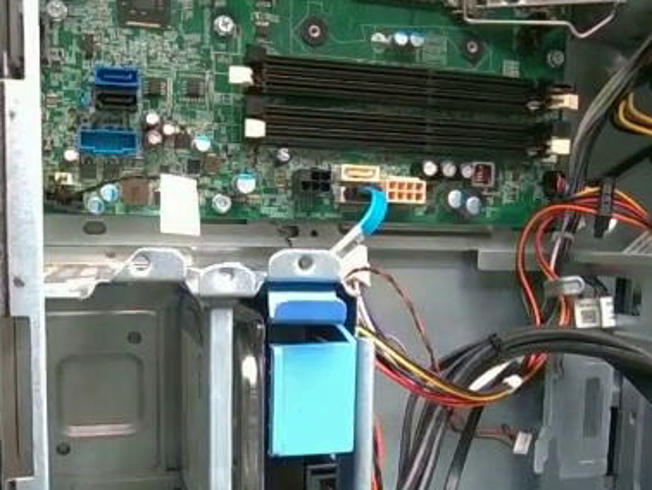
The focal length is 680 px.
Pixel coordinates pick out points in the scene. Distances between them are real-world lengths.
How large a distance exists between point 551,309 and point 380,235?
0.087 metres

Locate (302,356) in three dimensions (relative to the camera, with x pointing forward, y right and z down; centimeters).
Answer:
(15.7, -0.5, 2.6)

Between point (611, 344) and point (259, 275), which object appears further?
point (611, 344)

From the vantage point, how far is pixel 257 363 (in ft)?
0.528

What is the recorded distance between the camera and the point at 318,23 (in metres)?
0.305

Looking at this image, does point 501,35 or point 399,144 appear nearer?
point 399,144

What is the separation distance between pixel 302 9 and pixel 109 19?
8.1 cm

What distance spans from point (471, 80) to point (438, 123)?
0.086 feet

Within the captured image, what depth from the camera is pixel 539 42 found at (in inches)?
13.05

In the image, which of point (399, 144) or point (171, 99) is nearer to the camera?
point (171, 99)

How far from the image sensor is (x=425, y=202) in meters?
0.308

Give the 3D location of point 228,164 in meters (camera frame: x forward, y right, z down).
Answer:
(0.293, -0.042, -0.034)

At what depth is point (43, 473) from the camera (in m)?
0.130

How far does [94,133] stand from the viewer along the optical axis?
0.275 meters

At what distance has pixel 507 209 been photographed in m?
0.336

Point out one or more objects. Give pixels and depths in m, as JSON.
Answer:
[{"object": "disk", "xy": [309, 390], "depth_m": 0.157}]

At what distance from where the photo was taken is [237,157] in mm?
294

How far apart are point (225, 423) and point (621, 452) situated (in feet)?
0.748
